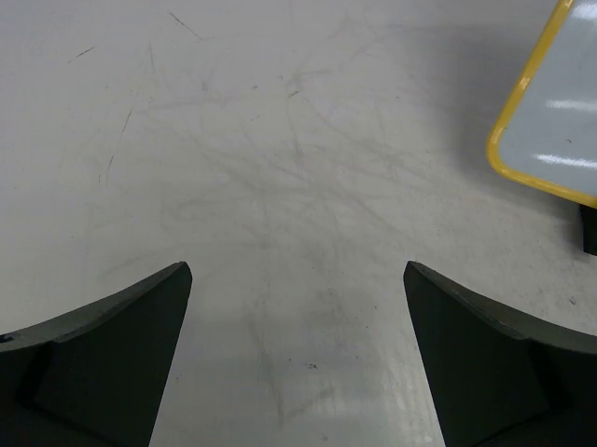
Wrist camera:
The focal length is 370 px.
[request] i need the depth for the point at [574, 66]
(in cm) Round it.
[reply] 18 cm
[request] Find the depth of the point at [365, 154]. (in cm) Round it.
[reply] 24 cm
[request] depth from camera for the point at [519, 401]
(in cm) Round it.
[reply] 7 cm
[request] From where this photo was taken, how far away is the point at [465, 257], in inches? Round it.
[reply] 8 in
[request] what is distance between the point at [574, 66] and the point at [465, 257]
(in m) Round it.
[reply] 0.11 m
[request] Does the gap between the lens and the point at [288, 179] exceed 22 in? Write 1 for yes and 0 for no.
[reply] 0
